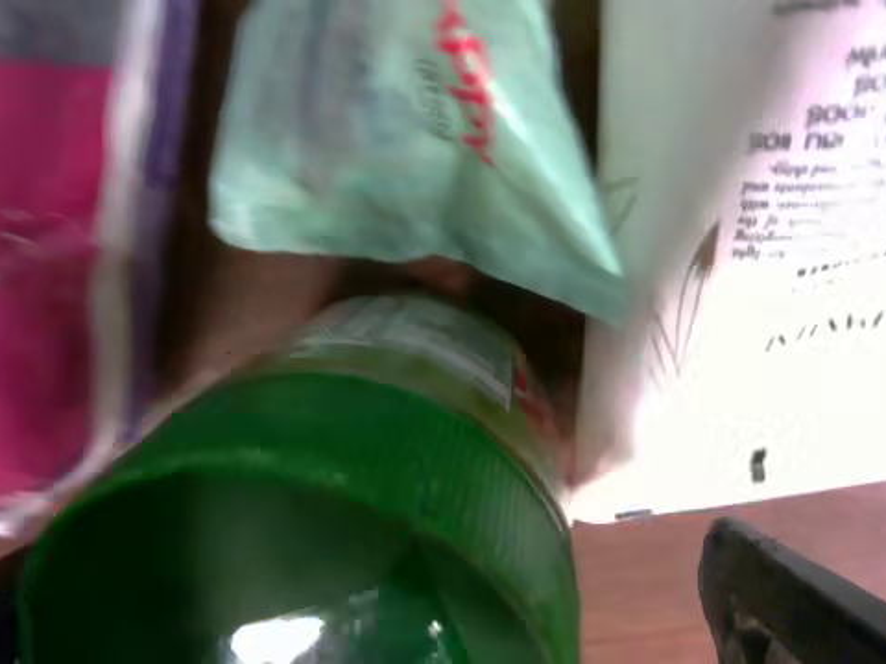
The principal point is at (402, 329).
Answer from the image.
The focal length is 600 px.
- Estimate the mint-green pouch's position minus the fingertip point, component-wise along the camera axes x right, y down, z forward, in cm.
= (0.1, -6.1, -0.9)
- xyz of the white printed pack relative to the camera, in cm, axes x right, y down, z forward.
= (5.5, -1.2, 8.4)
